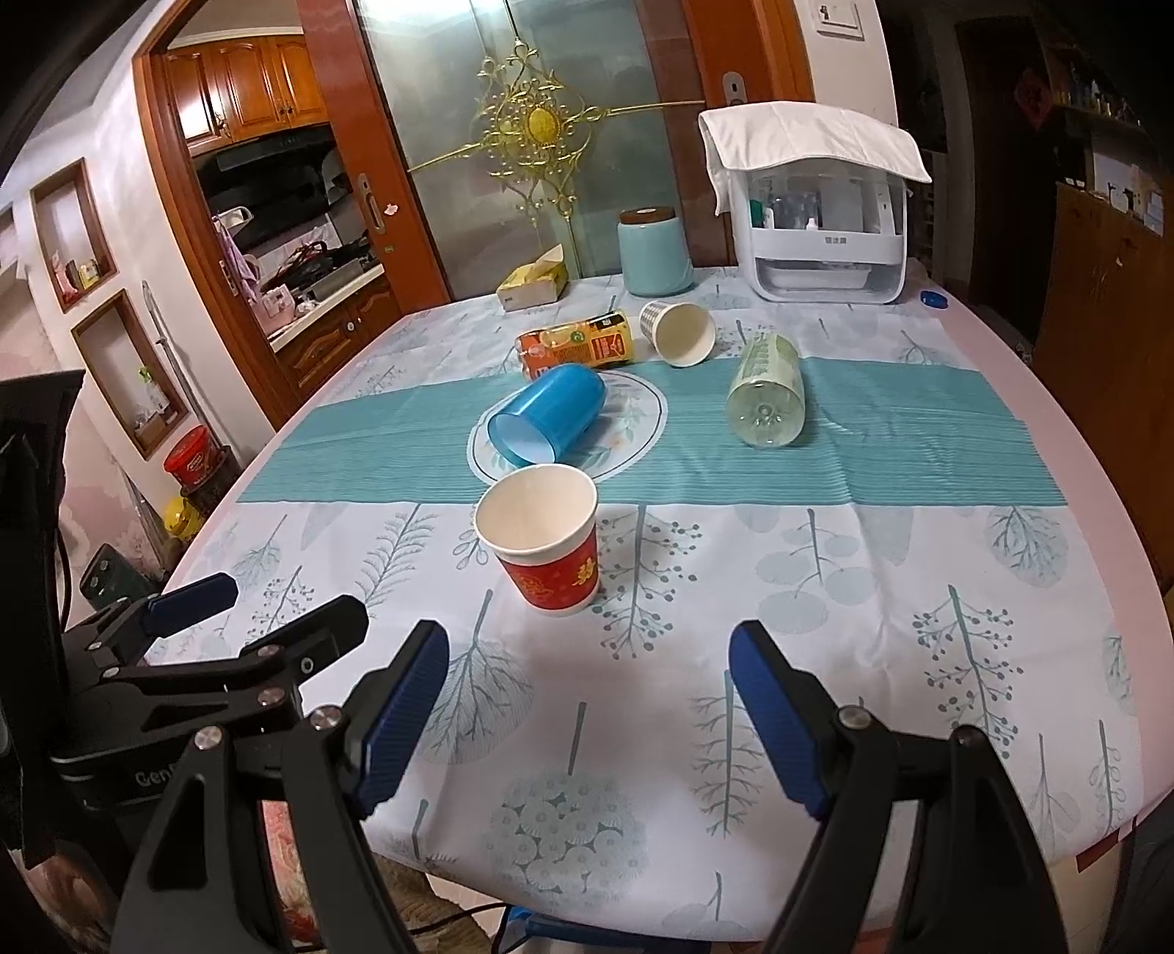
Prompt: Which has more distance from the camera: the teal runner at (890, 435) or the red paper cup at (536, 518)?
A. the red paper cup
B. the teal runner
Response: B

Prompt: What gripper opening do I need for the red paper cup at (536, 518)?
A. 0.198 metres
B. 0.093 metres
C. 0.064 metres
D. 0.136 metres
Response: C

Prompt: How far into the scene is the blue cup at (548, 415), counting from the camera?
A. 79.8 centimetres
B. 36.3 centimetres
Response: B

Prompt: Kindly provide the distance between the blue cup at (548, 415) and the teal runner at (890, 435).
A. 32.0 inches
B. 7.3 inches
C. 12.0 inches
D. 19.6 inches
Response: C

